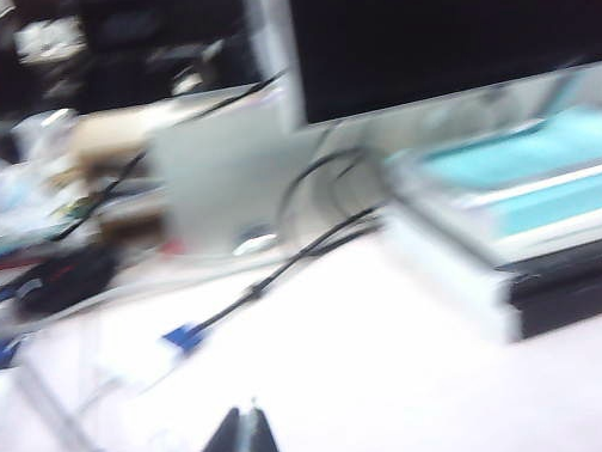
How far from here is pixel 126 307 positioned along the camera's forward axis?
55.1 centimetres

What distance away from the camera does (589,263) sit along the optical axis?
0.45 m

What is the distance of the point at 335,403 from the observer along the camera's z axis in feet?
1.30

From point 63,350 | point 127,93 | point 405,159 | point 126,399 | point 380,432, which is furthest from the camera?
point 127,93

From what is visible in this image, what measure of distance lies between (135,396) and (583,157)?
0.44 meters

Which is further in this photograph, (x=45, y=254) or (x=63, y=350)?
(x=45, y=254)

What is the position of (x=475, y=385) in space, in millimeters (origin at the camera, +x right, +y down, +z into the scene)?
(125, 114, 395)

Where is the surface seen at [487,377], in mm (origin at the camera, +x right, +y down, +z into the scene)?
(136, 110, 401)

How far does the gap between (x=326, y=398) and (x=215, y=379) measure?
0.09 metres

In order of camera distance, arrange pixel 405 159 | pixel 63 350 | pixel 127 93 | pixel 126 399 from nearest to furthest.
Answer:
pixel 126 399
pixel 63 350
pixel 405 159
pixel 127 93

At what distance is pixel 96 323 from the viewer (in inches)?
20.94

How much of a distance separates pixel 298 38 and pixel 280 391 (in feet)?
0.86

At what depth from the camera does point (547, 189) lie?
452mm

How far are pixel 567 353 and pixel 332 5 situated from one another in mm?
311

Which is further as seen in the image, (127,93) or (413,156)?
(127,93)

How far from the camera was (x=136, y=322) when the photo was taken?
524mm

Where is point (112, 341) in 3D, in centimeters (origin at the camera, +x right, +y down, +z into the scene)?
(-17.2, 10.5, 50.0)

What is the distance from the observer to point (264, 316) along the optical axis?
1.661ft

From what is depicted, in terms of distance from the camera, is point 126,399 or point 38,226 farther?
point 38,226

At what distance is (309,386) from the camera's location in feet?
1.36

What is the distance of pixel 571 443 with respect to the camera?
1.118 ft

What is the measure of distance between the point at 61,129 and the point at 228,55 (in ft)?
0.74

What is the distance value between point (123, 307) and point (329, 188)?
0.848 feet
